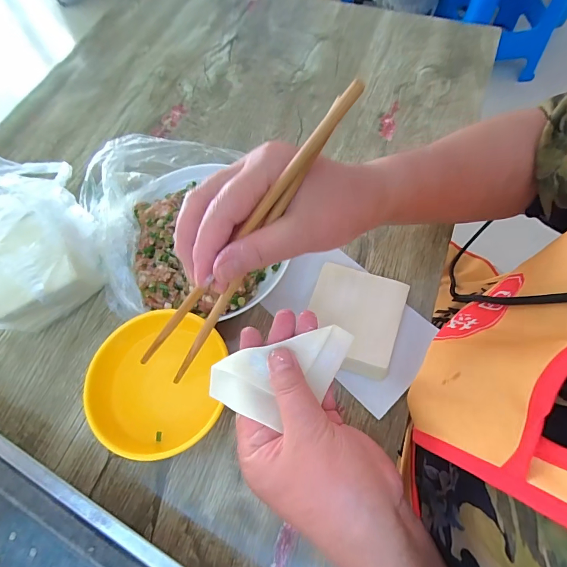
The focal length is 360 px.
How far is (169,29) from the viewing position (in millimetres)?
535

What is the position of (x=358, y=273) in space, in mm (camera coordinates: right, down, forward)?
(72, -9, 343)

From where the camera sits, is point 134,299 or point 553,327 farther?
point 134,299

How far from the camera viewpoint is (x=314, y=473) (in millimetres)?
192

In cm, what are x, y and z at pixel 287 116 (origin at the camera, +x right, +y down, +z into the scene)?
(0.5, -21.2, 45.3)

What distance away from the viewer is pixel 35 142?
45.6cm

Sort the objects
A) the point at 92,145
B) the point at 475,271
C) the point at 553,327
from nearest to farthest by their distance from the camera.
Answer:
the point at 553,327
the point at 92,145
the point at 475,271

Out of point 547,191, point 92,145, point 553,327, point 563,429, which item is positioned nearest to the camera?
point 563,429

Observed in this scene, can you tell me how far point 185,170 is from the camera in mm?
388

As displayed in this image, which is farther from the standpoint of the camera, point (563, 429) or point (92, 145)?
point (92, 145)

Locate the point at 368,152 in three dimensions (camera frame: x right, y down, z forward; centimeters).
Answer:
(10.1, -15.7, 42.7)

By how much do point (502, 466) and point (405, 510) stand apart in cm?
6.5

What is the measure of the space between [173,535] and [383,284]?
0.272m

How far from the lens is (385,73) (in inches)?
18.94

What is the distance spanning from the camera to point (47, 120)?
47.4cm

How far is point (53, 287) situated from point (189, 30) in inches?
17.70

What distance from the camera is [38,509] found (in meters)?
0.290

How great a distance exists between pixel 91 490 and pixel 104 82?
51.0 cm

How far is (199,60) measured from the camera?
1.679 ft

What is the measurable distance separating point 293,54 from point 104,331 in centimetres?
44.9

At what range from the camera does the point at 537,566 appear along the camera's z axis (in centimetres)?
15.0

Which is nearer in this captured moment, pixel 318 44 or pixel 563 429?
pixel 563 429

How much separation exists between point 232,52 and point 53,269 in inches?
15.85
